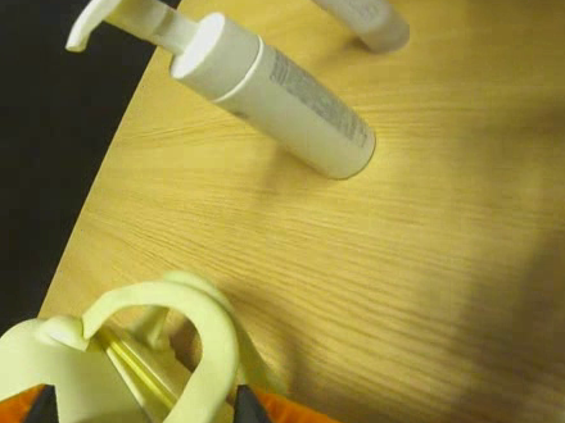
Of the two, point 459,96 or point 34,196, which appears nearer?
point 459,96

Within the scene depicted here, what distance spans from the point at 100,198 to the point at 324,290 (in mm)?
489

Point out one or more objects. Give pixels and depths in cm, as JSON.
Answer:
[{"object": "wooden table", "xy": [477, 271], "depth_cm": 19.3}, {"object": "white pump bottle", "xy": [278, 91], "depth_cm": 20.5}]

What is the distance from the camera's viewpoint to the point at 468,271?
0.196 m

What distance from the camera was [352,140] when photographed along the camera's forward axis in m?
0.253

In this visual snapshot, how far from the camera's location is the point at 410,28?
279mm

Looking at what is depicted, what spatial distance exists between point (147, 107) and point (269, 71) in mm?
505

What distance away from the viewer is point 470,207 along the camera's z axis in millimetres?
208

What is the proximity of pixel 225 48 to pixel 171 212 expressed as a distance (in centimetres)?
28.3

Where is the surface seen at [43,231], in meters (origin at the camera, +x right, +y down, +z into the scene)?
(-0.409, 0.038, 0.619)

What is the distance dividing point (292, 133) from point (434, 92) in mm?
106

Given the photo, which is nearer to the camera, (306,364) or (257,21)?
(306,364)

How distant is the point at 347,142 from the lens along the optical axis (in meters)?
0.251

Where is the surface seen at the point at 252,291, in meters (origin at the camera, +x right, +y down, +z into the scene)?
(-0.020, 0.066, 0.296)

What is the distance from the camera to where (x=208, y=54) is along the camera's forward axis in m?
0.173

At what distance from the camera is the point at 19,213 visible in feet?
1.916

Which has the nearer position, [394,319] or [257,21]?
[394,319]

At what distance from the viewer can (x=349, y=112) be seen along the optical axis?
9.87 inches
